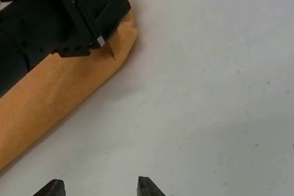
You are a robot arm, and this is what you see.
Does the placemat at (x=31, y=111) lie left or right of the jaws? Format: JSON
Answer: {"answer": "left"}
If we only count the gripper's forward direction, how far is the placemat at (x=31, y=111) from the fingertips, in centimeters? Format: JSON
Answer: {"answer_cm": 25.9}
